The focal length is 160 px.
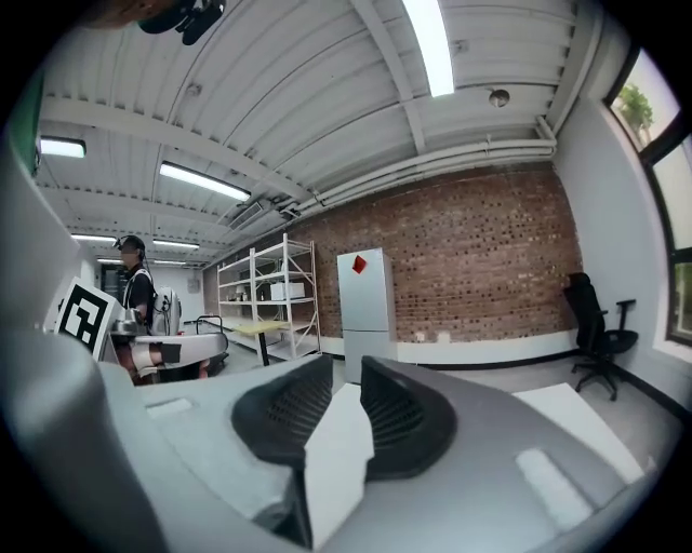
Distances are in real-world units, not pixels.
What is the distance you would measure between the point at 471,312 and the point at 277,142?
2.99 m

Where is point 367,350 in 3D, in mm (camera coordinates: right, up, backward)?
(194, -789, -1608)

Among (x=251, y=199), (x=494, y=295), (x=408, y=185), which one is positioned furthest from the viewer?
(x=251, y=199)

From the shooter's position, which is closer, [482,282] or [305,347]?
[482,282]

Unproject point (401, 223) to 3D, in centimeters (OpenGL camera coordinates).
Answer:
(70.4, 69.4, -204.2)

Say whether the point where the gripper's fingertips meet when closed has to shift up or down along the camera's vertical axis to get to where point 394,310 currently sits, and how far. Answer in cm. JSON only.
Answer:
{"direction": "down", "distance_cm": 38.4}

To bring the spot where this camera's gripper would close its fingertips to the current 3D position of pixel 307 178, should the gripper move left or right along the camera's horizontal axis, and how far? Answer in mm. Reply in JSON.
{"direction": "left", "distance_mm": 624}

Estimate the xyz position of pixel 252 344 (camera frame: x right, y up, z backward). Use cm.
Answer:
(-195.7, -140.3, -289.3)

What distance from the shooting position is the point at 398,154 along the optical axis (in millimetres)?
1869

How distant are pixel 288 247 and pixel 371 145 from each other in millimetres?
1834

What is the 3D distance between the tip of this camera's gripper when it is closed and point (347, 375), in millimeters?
1937

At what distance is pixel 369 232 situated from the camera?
89.23 inches

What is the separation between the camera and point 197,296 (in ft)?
15.70

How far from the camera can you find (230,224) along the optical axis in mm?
2778

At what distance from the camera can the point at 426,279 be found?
6.168ft

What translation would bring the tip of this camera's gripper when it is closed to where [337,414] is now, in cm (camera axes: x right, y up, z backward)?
(-2.6, -38.2, -31.0)

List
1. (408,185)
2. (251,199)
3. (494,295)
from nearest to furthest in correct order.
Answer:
(494,295)
(408,185)
(251,199)

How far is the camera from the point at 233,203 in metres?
2.47

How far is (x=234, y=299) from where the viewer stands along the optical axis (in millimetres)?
3145

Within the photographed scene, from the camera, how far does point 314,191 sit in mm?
2197

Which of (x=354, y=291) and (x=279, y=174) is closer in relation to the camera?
(x=354, y=291)

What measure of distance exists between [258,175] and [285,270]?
1.34 m

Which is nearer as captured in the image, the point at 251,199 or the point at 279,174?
the point at 279,174

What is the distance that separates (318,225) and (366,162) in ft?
4.16

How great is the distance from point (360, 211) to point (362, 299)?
1396 millimetres

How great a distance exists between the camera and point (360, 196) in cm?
228.2

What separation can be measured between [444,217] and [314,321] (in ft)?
7.96
